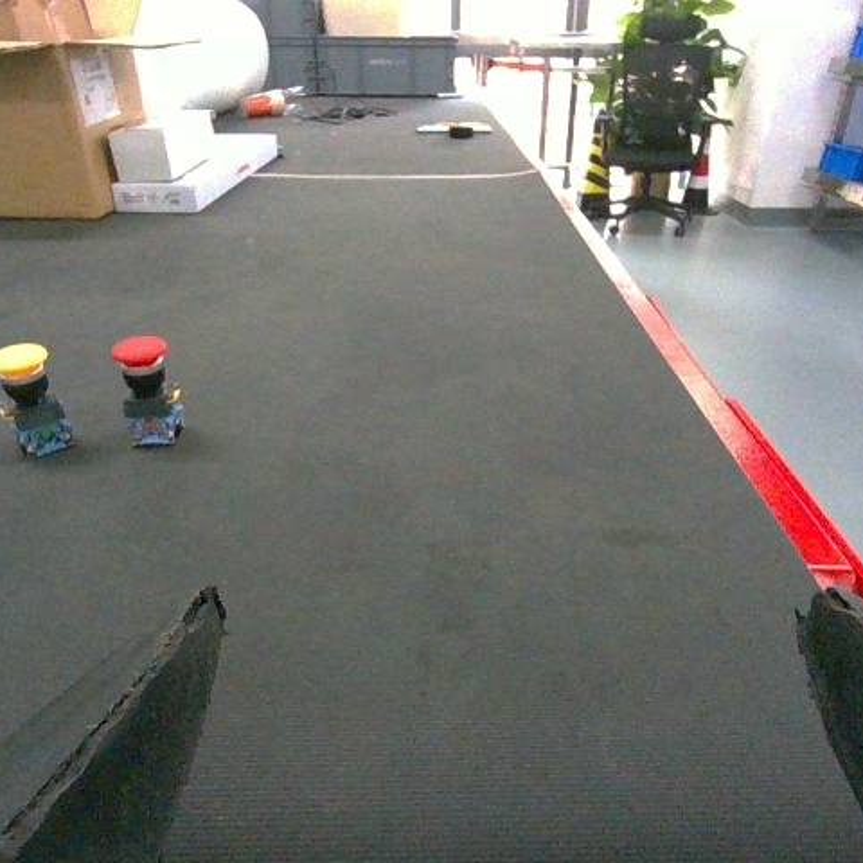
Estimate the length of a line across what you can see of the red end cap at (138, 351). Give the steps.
Actual span: about 3.8 cm
Edges: (112, 351), (166, 351)
Span in pixels = 166 - 112 = 54 px
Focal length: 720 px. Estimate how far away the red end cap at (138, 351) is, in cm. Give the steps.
Distance = focal length * actual span / span in pixels = 720 * 3.8 / 54 = 50.7 cm
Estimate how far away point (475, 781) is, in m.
0.323
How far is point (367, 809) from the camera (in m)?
0.313
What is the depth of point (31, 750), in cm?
6.9
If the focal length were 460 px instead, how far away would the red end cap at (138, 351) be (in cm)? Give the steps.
Distance = focal length * actual span / span in pixels = 460 * 3.8 / 54 = 32.4 cm
